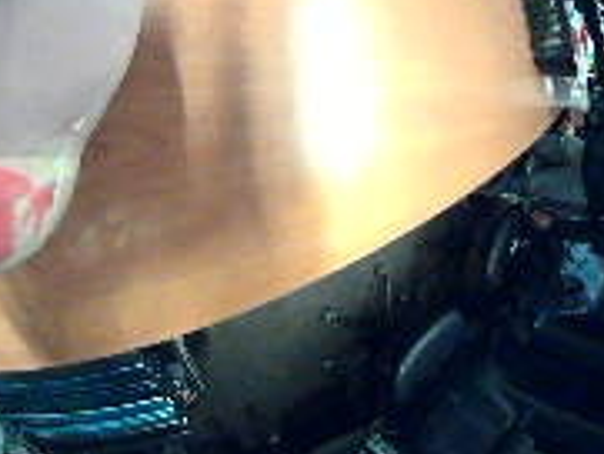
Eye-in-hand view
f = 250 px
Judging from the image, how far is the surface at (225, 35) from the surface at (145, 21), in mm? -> ~49 mm
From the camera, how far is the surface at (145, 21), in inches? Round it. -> ~4 in
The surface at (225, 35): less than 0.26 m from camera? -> yep
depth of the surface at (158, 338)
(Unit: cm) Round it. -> ~16 cm
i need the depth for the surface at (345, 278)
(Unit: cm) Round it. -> ~136 cm
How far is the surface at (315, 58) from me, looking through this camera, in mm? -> ~152 mm
